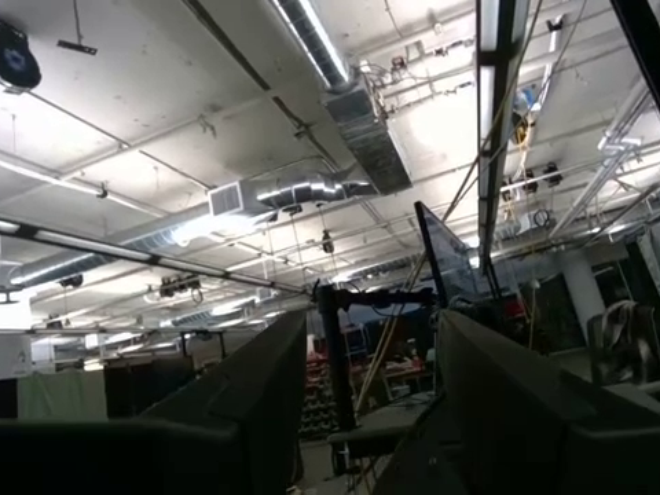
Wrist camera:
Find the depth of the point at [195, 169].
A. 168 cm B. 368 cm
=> B
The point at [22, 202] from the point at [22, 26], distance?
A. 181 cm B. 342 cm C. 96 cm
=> A
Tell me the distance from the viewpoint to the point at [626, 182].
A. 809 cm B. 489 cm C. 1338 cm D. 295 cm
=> B
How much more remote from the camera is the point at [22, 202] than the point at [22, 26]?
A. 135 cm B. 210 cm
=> A
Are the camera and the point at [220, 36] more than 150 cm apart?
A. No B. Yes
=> B
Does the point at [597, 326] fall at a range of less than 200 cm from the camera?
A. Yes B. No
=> B
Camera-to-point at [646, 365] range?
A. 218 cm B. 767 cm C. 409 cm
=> A
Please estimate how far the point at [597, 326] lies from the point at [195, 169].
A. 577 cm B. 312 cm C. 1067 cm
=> B
